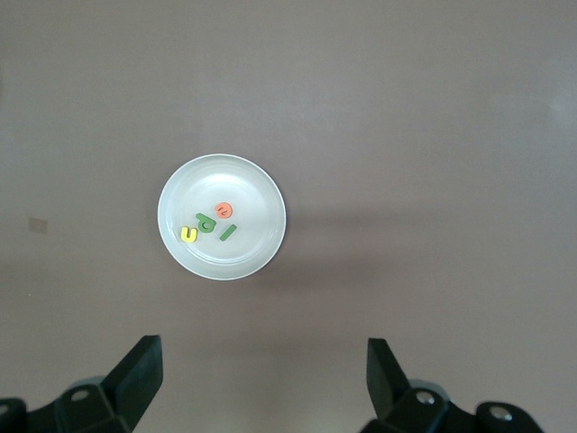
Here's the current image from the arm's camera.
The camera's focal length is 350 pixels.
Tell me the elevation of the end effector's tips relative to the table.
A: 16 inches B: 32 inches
A: 16 inches
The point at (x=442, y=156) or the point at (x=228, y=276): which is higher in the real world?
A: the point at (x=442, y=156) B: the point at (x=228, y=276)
B: the point at (x=228, y=276)
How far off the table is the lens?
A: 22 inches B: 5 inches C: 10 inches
A: 22 inches
